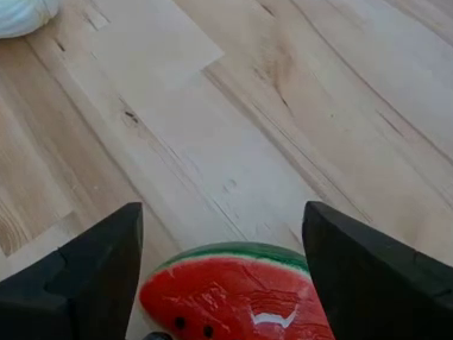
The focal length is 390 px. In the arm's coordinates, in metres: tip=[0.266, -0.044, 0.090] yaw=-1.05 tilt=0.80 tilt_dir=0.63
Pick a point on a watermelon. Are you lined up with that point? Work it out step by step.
Watermelon: at (230, 297)
Spot straight below the gripper: (232, 257)
Error right in the image: about -0.001 m
Error up in the image: about -0.016 m
Image right, in the arm's axes = (cos(yaw), sin(yaw)) = (cos(-1.05), sin(-1.05)) = (0.498, -0.867)
Image up, in the arm's axes = (-sin(yaw), cos(yaw)) = (0.867, 0.498)
Move = error right * image right + error up * image up = -0.001 * (0.498, -0.867) + (-0.016) * (0.867, 0.498) = (-0.014, -0.007) m
New position = tip + move = (0.266, -0.044) + (-0.014, -0.007) = (0.252, -0.051) m
Distance to move = sqrt((-0.014)^2 + (-0.007)^2) = 0.016 m
Lined up (within 0.02 m)? 0.016 < 0.02, so yes
